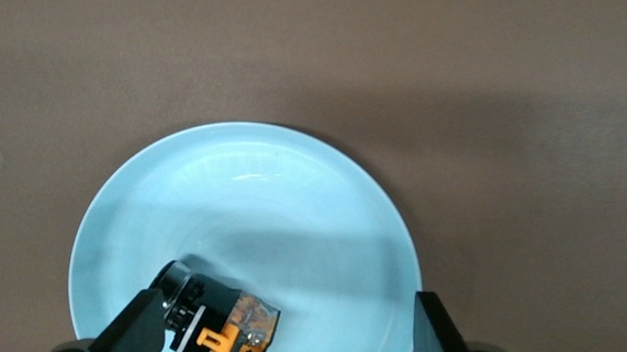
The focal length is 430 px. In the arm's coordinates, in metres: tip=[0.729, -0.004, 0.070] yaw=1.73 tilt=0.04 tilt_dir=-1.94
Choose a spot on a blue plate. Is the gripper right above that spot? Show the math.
Blue plate: pixel (273, 214)
Where the gripper would land: (300, 258)
Offset right in the image ≈ -0.014 m
Offset up in the image ≈ 0.026 m
Image right, in the arm's axes = (cos(yaw), sin(yaw)) = (cos(1.73), sin(1.73)) = (-0.159, 0.987)
Image up, in the arm's axes = (-sin(yaw), cos(yaw)) = (-0.987, -0.159)
Move = offset right × image right + offset up × image up = -0.014 × (-0.159, 0.987) + 0.026 × (-0.987, -0.159) = (-0.023, -0.018) m
Target = tip + move = (0.729, -0.004) + (-0.023, -0.018) = (0.706, -0.022) m
Length of the move = √((-0.023)² + (-0.018)²) = 0.029 m
Lined up (within 0.02 m)? 0.029 ≥ 0.02, so no
